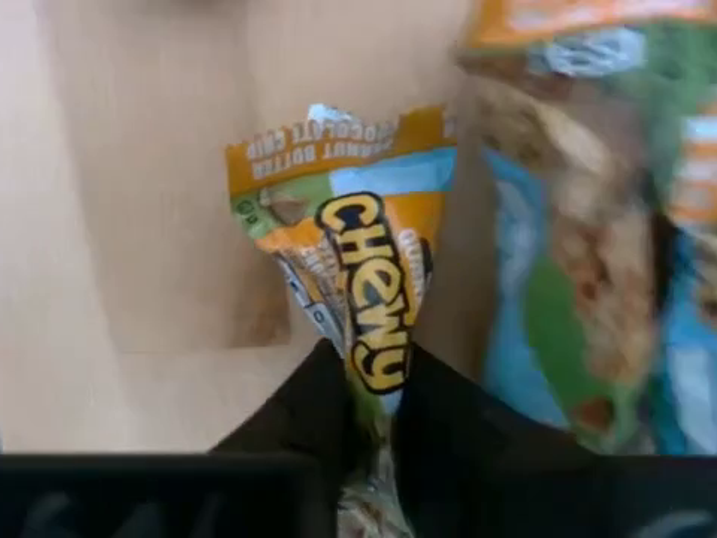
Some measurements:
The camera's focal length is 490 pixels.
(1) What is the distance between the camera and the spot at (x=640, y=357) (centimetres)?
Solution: 8.2
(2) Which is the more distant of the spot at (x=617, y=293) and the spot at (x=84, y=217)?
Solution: spot at (x=84, y=217)
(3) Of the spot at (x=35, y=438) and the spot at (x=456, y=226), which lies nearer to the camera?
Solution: spot at (x=456, y=226)
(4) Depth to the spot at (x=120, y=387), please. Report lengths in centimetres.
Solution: 12.2
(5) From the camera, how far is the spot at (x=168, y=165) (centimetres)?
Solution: 10.4
